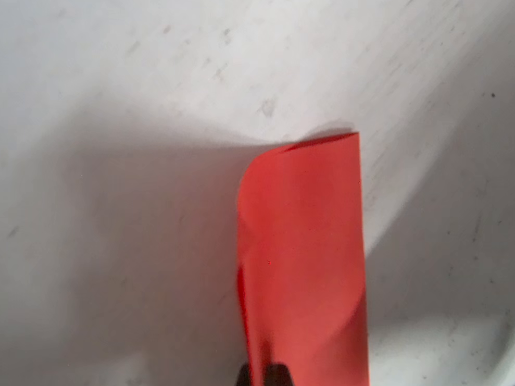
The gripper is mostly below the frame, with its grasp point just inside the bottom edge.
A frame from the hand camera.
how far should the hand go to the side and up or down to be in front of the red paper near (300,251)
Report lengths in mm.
9 millimeters right / 28 millimeters up
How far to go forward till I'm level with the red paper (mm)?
16 millimeters
